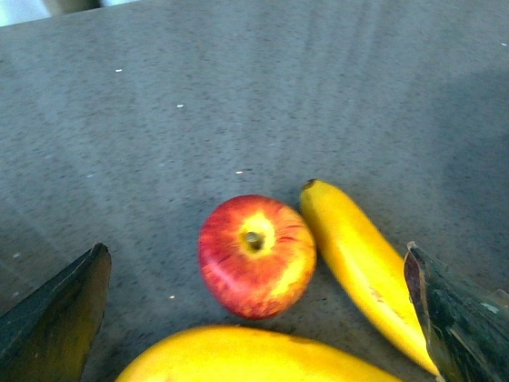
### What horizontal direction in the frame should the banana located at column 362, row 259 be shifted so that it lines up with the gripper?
Left

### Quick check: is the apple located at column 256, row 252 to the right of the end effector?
Yes

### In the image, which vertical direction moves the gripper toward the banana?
Down

